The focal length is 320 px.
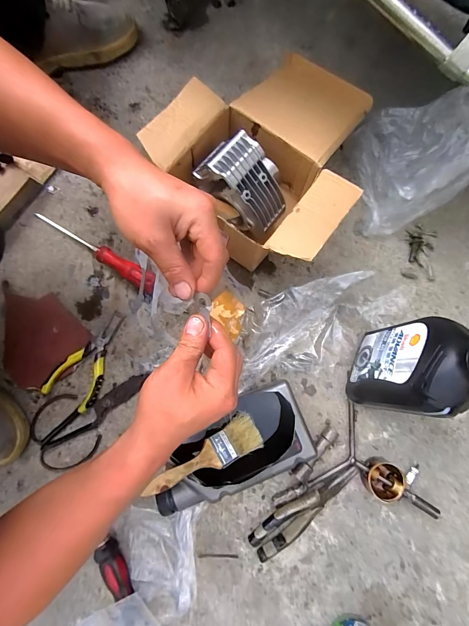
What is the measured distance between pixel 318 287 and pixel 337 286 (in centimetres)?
2.8

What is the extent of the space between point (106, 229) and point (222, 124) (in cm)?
25.7

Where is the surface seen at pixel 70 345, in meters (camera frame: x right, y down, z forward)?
(-0.256, 0.051, 0.500)

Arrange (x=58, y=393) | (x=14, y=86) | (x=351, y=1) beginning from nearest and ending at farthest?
(x=14, y=86), (x=58, y=393), (x=351, y=1)

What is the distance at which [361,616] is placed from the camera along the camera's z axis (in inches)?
17.76

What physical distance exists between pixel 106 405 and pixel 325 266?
41.6 cm

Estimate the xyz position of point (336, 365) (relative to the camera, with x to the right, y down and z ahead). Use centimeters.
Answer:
(16.4, 8.5, 51.2)

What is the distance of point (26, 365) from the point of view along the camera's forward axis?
0.487 metres

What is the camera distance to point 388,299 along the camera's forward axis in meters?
0.521

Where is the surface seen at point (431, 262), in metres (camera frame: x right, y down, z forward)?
(0.336, -0.086, 0.545)

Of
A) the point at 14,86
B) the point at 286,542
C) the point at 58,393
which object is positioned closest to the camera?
the point at 14,86

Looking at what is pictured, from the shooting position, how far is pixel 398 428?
19.60 inches

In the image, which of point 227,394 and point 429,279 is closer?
point 227,394

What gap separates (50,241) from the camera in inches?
21.51

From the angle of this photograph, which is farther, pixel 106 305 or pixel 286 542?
pixel 106 305

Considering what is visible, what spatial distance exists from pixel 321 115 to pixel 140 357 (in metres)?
0.464

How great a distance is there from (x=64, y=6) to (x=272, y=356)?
27.08 inches

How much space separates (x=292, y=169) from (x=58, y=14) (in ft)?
1.585

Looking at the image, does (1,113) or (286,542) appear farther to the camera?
(286,542)

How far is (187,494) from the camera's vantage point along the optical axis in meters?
0.433

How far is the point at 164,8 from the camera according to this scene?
2.085 feet

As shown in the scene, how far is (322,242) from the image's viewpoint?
16.37 inches

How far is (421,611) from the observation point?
17.96 inches
